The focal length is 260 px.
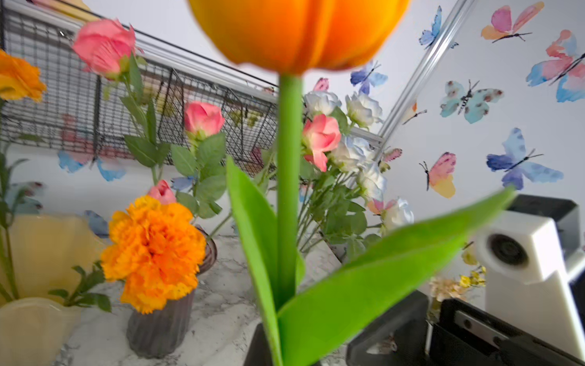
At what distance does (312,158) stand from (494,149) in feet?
1.808

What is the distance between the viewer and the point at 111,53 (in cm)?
30.6

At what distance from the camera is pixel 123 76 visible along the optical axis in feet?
1.076

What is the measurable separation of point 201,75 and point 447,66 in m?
0.716

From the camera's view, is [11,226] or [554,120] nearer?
[11,226]

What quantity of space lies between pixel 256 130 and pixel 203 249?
0.479 m

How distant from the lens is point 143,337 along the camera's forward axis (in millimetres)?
419

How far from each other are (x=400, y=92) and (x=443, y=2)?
0.236m

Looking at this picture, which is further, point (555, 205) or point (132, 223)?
point (132, 223)

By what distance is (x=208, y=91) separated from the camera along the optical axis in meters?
0.539

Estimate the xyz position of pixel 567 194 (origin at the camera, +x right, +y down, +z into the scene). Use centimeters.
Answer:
(60.1, 2.4, 61.0)

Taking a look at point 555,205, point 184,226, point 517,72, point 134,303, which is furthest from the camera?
point 517,72

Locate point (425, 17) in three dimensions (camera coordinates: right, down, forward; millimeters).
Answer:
(363, -426, 754)

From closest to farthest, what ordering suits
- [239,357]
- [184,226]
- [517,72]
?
[184,226], [239,357], [517,72]

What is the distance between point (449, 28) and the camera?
78.6 centimetres

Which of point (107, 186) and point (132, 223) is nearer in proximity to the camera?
point (132, 223)

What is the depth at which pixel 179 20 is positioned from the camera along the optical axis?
0.469m

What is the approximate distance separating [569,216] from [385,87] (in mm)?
772

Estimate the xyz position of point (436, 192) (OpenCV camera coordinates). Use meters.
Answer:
(0.425, 0.026, 0.809)

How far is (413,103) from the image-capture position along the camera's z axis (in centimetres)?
88.5

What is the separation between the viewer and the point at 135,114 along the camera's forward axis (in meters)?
0.348

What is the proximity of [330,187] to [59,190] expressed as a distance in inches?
21.91

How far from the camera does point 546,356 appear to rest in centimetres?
13.9
